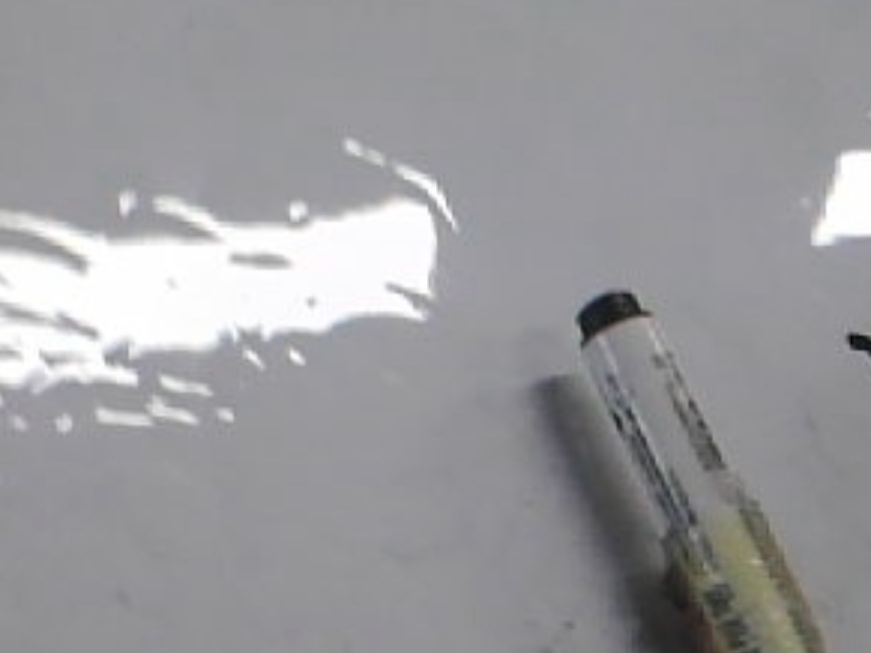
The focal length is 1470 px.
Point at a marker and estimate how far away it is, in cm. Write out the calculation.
Location: (734, 579)
Edge pixels: (705, 646), (802, 599)
Span in pixels = sqrt((802 - 705)**2 + (646 - 599)**2) = 108 px
Actual span ~ 2.1 cm
Depth = focal length * actual span / span in pixels = 1470 * 2.1 / 108 = 28.6 cm
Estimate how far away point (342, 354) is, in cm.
29.9
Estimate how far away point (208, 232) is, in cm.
29.9
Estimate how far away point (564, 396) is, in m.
0.315
